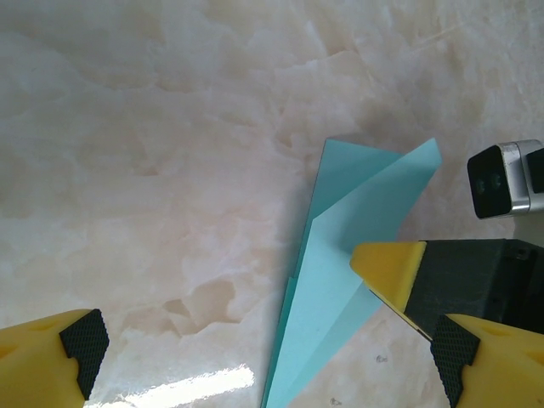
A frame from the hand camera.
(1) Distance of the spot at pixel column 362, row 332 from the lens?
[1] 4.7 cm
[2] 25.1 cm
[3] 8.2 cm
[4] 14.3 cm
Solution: [2] 25.1 cm
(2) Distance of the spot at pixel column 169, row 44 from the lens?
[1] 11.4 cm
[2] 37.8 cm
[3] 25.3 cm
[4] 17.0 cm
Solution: [4] 17.0 cm
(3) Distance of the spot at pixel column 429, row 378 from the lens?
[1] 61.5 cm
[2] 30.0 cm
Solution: [2] 30.0 cm
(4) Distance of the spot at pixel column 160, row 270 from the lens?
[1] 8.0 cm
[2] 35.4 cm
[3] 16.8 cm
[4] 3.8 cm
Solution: [3] 16.8 cm
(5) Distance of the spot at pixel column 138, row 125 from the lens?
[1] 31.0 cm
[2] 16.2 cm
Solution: [2] 16.2 cm
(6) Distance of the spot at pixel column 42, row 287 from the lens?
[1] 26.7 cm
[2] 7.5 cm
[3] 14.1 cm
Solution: [3] 14.1 cm
